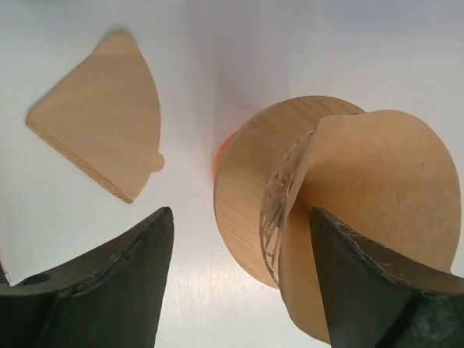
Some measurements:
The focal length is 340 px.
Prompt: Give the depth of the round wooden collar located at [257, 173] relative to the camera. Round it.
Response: ~0.19 meters

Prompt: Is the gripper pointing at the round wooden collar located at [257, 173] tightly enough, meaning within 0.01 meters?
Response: no

